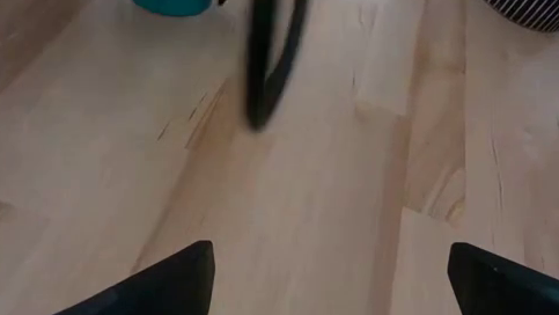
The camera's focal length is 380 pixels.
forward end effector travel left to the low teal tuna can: 8 inches
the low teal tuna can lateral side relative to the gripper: Left
